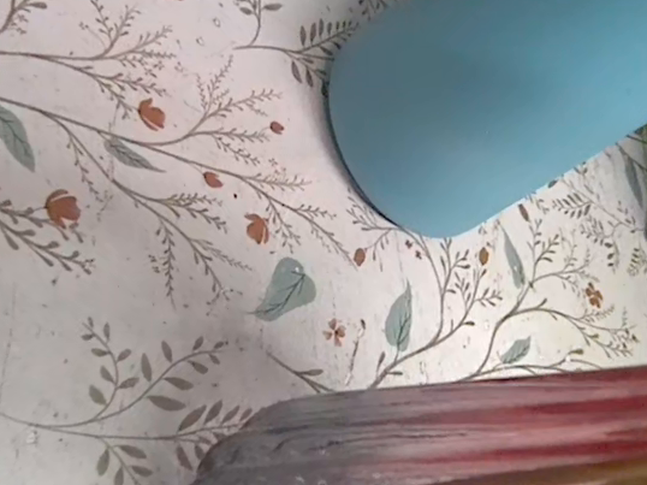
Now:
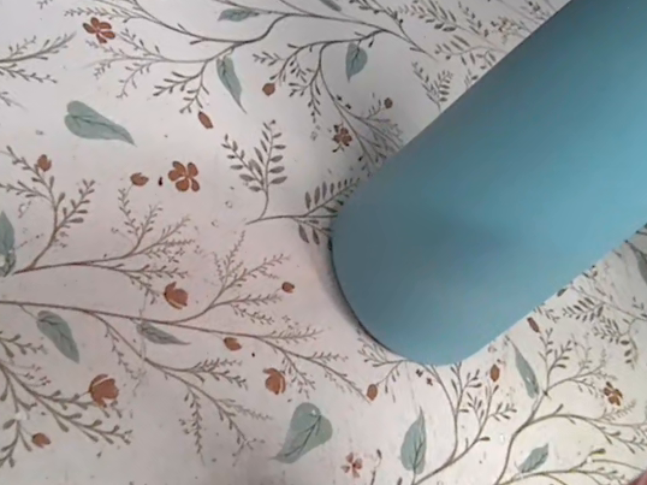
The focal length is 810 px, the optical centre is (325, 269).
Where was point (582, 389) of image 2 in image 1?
[566, 286]
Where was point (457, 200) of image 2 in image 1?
[492, 40]
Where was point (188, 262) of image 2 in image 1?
[167, 79]
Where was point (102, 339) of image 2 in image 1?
[64, 150]
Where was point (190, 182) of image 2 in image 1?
out of view
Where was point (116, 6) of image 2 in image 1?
out of view
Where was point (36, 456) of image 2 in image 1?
out of view
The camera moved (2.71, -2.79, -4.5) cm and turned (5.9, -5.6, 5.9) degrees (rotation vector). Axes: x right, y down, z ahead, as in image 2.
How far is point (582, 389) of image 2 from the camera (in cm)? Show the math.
Same point in image 1: (566, 286)
Lens distortion: small, but non-square pixels can throw off triangulation
Estimated depth ≈ 46.9 cm
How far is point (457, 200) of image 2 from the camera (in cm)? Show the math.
Same point in image 1: (492, 40)
Lens distortion: small, but non-square pixels can throw off triangulation
Estimated depth ≈ 33.7 cm
